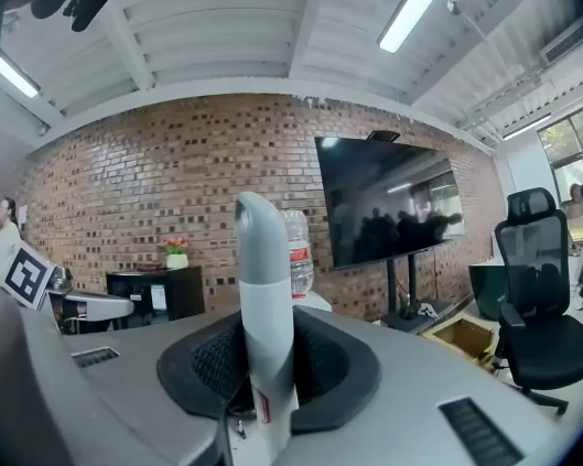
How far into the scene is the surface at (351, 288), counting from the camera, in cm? 126.7 cm
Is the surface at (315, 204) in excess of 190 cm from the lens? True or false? false
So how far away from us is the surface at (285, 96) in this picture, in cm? 126.8 cm
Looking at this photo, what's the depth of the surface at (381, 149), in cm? 93.8 cm
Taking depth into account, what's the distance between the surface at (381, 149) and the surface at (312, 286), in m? 1.049 m
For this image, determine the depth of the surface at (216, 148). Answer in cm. 109.2 cm
